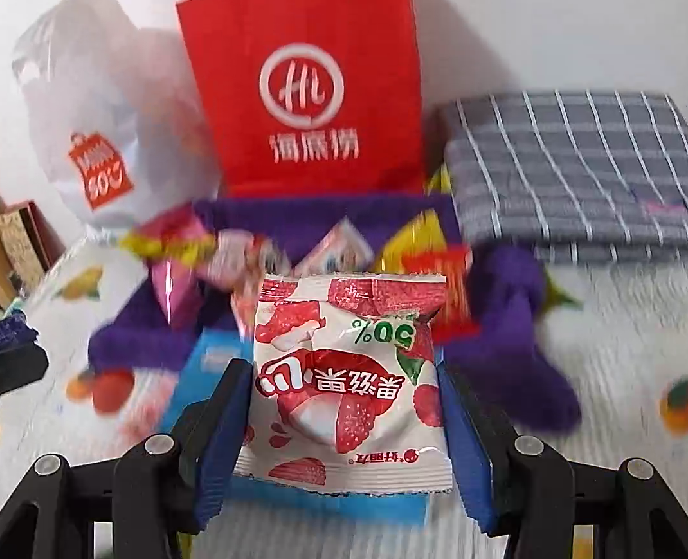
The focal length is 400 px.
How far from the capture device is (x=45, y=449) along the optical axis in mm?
244

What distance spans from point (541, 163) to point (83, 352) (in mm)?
504

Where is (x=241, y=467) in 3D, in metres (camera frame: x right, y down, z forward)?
(-0.028, 0.051, 0.097)

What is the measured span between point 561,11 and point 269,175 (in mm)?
405

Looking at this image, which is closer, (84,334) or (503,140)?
(84,334)

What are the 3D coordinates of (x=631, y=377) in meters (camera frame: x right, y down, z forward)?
(0.213, 0.074, 0.231)

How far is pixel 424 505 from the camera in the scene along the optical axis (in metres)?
0.169

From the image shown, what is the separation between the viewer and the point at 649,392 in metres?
0.217

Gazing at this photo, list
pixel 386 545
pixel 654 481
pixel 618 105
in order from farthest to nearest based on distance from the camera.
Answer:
pixel 618 105 → pixel 386 545 → pixel 654 481

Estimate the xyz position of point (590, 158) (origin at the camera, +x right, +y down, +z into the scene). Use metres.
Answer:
(0.275, -0.132, 0.364)

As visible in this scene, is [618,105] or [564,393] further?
[618,105]

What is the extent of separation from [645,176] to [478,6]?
27.3 cm

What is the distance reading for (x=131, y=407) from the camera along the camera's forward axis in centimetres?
27.6

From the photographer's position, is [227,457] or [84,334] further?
[84,334]

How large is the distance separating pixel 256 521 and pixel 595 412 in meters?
0.230

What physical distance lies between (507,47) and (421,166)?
0.197 m

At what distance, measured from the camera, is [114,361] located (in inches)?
12.03

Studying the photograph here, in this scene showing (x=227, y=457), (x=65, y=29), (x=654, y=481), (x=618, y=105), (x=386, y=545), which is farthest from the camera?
(x=618, y=105)

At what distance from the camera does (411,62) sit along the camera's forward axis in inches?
12.59

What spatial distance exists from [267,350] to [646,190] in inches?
16.70

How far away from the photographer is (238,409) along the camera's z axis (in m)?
0.096

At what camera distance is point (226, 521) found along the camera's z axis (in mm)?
204

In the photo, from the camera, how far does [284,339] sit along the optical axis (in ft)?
0.374
